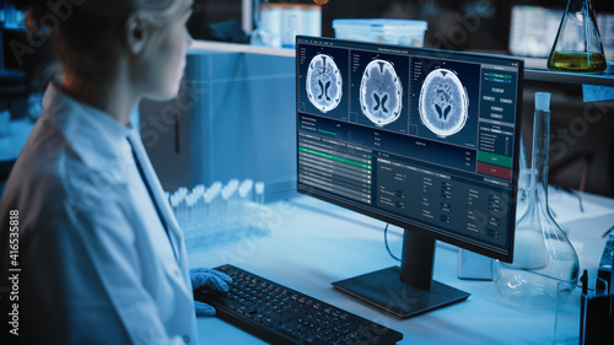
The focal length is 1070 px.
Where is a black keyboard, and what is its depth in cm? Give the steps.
Location: (287, 314)
Edge pixels: (197, 290), (400, 339)
Span in the image = √((400 - 197)² + (339 - 290)²) = 209 px
Physical span ≈ 34.4 cm
Distance from the camera = focal length × physical span / span in the image = 1070 × 34.4 / 209 = 176.1 cm
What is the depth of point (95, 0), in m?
1.423
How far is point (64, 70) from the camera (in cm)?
147.3
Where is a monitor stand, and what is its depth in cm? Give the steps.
Location: (405, 282)
Edge pixels: (335, 287), (469, 294)
Span in the image = √((469 - 335)² + (294 - 287)²) = 134 px
Physical span ≈ 23.8 cm
Distance from the camera = focal length × physical span / span in the image = 1070 × 23.8 / 134 = 190.0 cm
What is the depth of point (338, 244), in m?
2.167
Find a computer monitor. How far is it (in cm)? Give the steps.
Location: (411, 154)
Edge pixels: (360, 43), (468, 294)
Span in the image = √((468 - 360)² + (294 - 43)²) = 273 px
Physical span ≈ 47.2 cm
Distance from the camera = focal length × physical span / span in the image = 1070 × 47.2 / 273 = 185.0 cm
